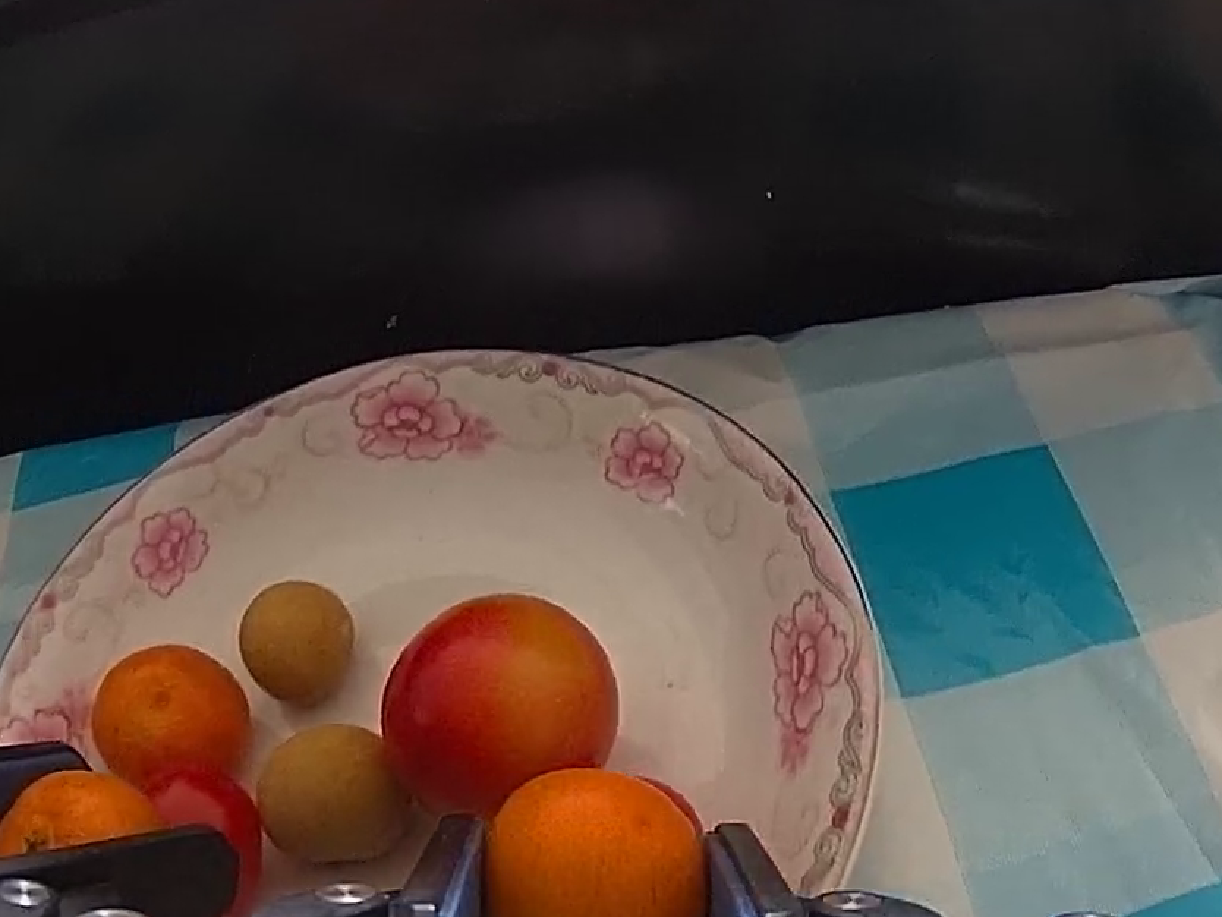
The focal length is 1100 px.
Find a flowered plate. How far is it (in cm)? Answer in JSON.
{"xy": [462, 485], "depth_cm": 25.3}
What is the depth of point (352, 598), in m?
0.24
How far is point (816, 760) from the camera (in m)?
0.18
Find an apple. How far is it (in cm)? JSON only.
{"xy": [501, 703], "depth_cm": 18.3}
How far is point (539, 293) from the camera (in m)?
0.28
